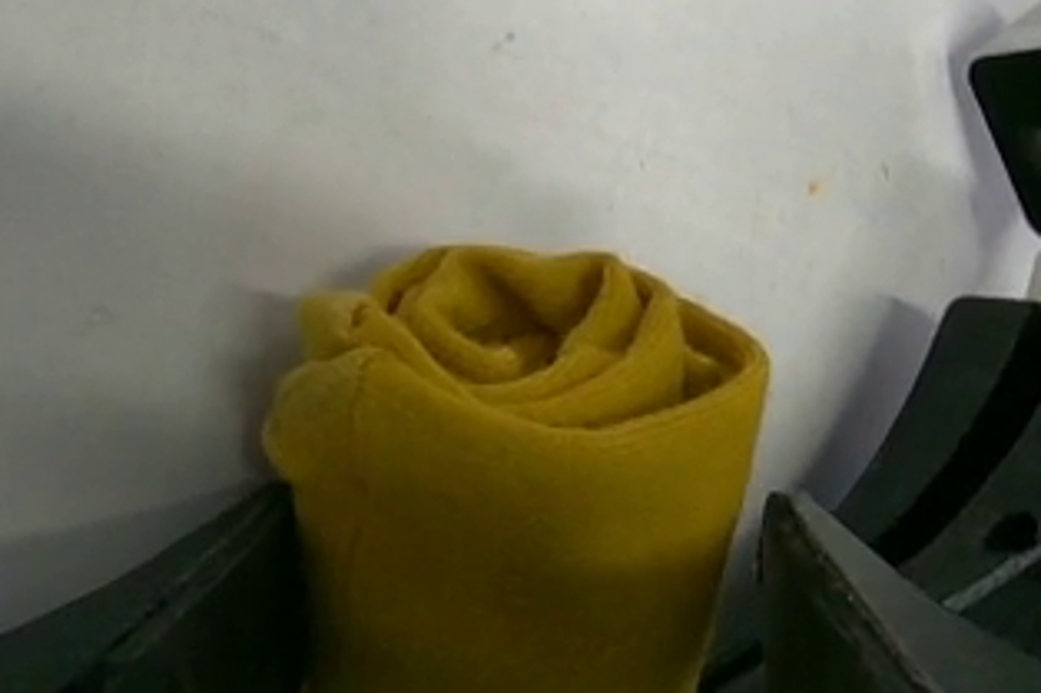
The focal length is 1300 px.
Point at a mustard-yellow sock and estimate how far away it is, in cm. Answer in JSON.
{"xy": [508, 436], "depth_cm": 12.4}
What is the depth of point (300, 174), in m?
0.144
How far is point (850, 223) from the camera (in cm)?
22.8
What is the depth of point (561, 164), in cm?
17.4
